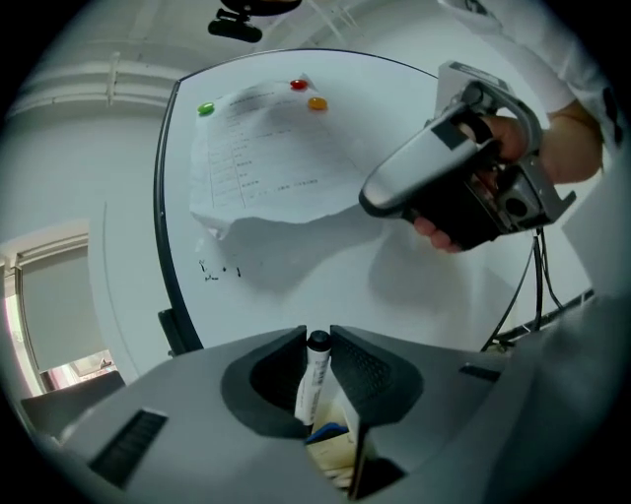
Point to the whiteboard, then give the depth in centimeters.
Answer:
[295, 257], 14.9 centimeters

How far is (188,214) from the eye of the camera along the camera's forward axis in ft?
0.452

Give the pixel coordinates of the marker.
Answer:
[314, 379]

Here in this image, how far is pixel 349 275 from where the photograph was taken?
0.154m

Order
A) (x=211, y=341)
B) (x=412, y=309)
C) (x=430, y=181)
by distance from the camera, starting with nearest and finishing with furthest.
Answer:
1. (x=430, y=181)
2. (x=211, y=341)
3. (x=412, y=309)

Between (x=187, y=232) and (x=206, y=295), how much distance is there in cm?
7.3

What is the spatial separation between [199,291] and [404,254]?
23.7 cm

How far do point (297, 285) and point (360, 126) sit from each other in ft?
0.787

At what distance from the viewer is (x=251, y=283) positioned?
0.142 meters

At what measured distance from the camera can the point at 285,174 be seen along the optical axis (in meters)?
0.141

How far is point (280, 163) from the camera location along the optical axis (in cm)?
14.5

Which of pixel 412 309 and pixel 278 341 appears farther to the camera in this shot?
pixel 412 309

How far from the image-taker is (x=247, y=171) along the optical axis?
0.135 meters

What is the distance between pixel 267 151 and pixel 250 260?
0.411ft

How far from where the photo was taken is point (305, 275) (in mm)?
149

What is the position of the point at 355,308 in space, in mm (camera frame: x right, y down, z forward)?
(43, 61, 152)

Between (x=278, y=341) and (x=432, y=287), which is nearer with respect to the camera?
(x=278, y=341)

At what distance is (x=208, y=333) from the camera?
0.132m

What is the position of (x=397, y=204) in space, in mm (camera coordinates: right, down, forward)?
(48, -28, 79)
